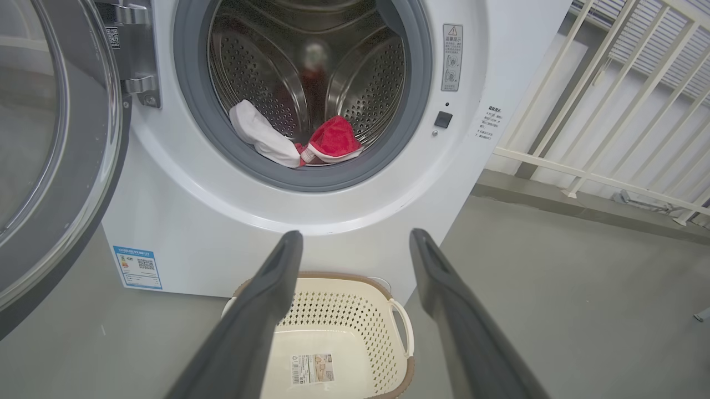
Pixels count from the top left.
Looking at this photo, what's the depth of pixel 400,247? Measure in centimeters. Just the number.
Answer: 48.5
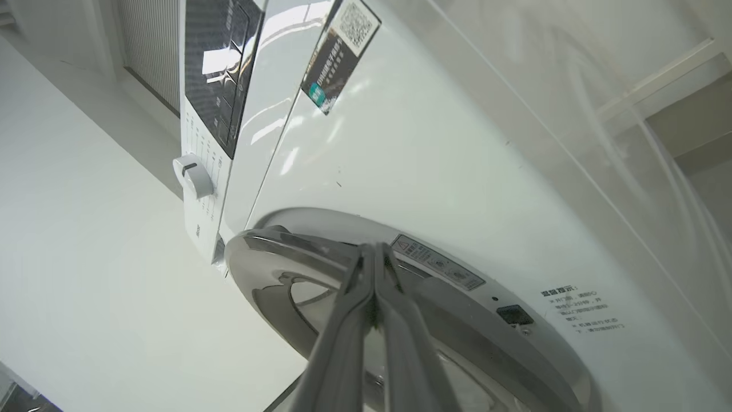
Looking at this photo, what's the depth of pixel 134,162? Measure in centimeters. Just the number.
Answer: 102.3
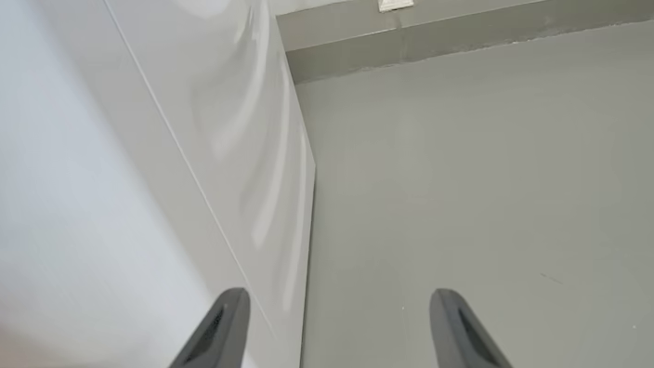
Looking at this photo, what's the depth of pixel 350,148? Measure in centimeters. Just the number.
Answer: 77.0
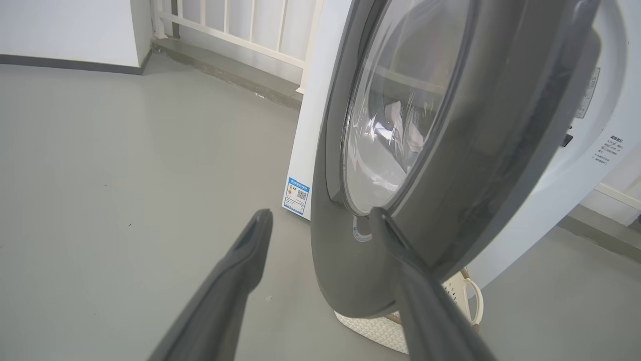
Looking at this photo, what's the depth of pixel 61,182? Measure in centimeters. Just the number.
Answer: 57.0
